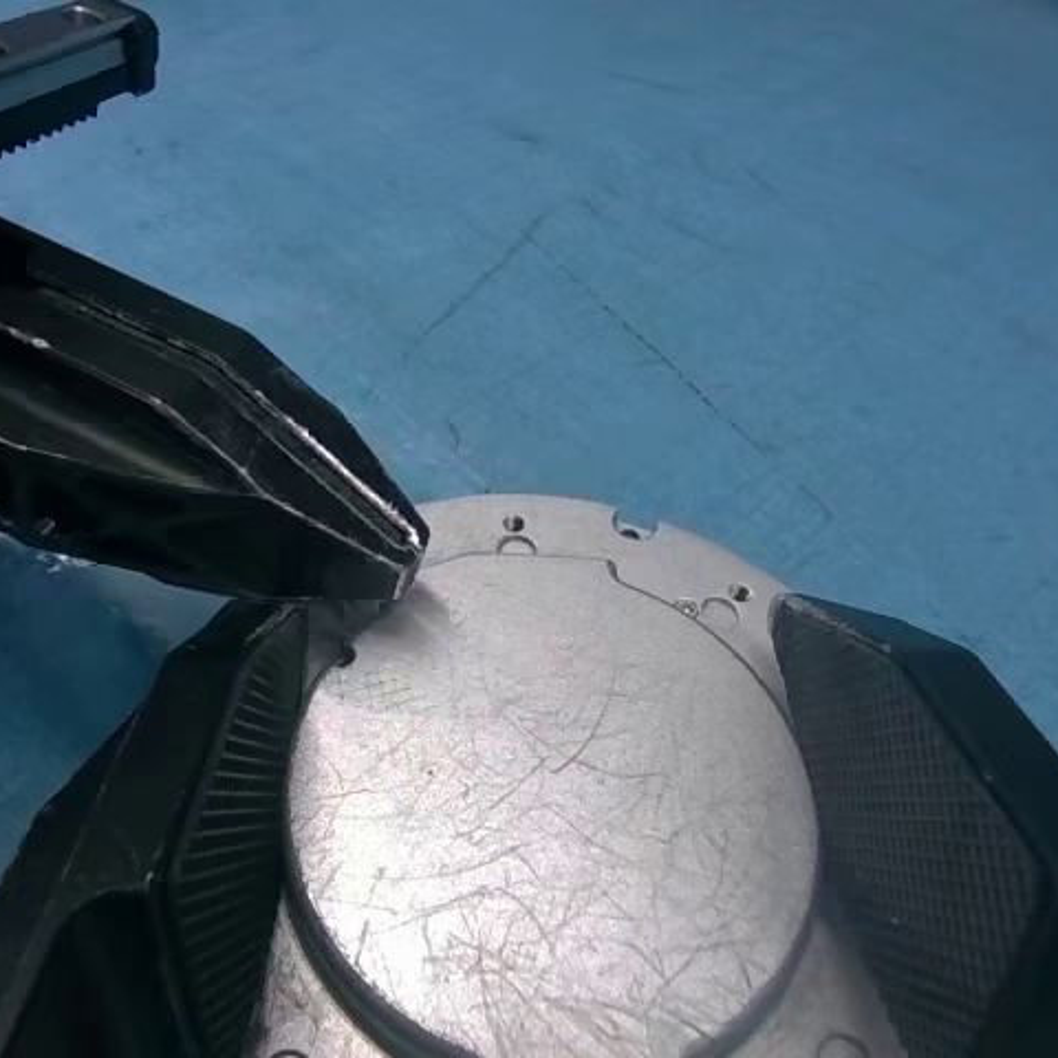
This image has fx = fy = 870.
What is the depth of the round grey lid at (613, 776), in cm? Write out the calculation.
True size ≈ 5.3 cm
Opposite edges: (292, 776), (803, 776)
Size in the image = 803 - 292 = 511 px
Depth = focal length × true size / size in the image = 870 × 5.3 / 511 = 9.0 cm
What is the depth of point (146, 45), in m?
0.12
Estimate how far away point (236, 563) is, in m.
0.09
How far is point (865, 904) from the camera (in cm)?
8.1
